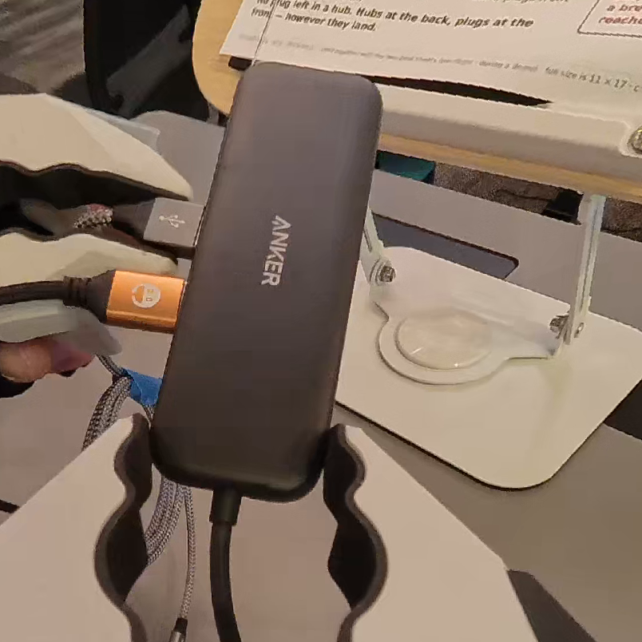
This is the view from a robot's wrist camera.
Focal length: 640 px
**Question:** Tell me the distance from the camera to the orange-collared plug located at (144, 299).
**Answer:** Close to 166 millimeters.

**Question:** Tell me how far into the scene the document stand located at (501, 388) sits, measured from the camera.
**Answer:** 429 millimeters or so.

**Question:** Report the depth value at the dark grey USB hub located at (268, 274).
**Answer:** Its depth is about 162 millimeters.

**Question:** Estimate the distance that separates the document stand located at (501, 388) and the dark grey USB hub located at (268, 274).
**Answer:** That's roughly 300 millimeters.

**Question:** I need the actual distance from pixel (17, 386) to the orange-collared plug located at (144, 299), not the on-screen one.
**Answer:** approx 72 millimeters

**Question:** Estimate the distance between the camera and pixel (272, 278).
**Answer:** Pixel (272, 278) sits about 162 millimeters away.

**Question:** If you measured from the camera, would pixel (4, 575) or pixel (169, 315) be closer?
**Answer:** Pixel (4, 575) is nearer.

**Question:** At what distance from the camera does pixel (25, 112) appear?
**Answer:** Depth: 191 millimeters.

